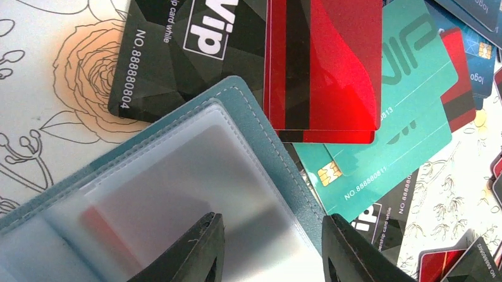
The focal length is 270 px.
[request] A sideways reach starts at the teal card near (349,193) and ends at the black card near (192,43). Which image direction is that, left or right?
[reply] left
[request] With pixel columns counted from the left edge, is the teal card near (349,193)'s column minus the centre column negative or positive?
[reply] positive
